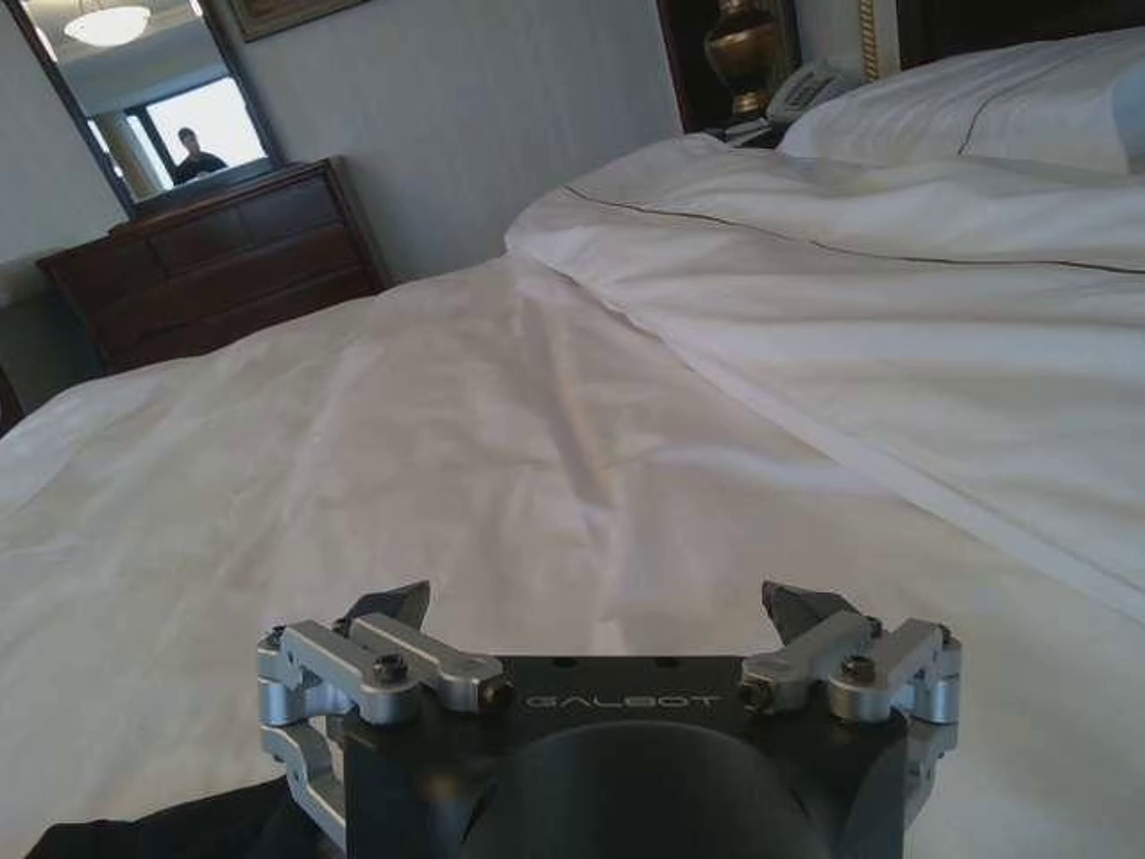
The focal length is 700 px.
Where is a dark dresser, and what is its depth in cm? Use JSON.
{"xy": [269, 251], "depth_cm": 271.7}
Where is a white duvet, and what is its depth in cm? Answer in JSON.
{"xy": [702, 392], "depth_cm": 61.1}
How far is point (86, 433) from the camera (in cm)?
106.8
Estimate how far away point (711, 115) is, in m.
3.100
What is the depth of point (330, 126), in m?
3.009
